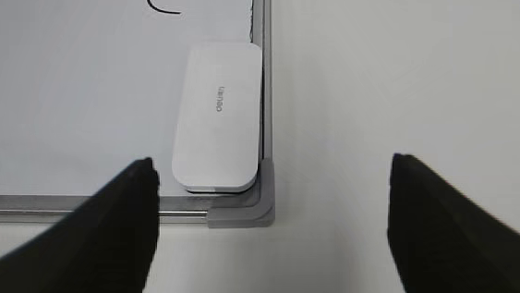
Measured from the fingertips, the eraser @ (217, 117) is 227 mm away.
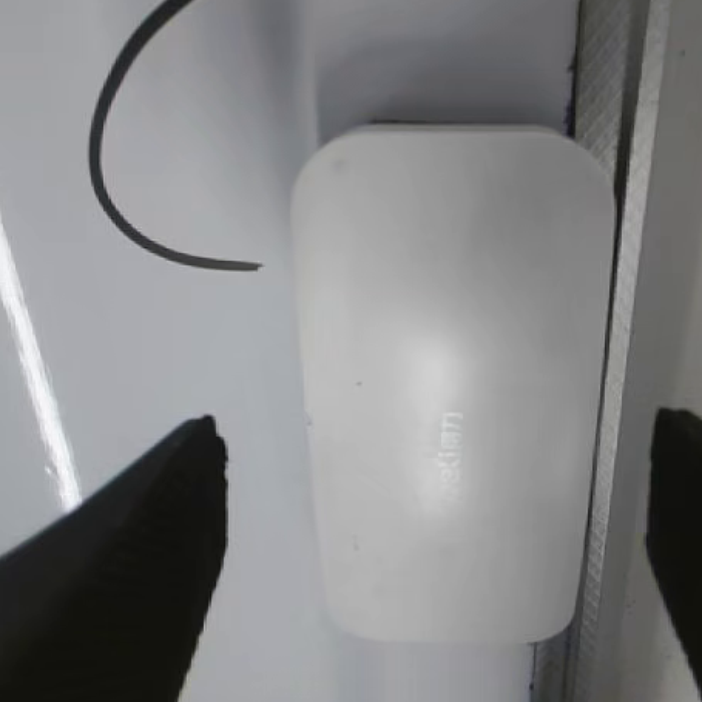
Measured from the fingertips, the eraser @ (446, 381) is 32 mm away.
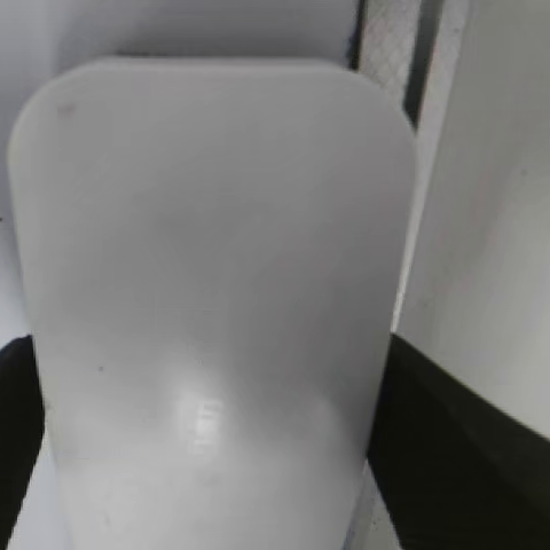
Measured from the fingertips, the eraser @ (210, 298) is 36 mm away.
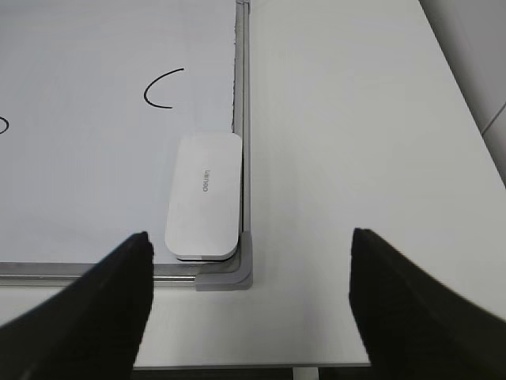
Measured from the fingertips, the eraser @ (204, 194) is 230 mm away.
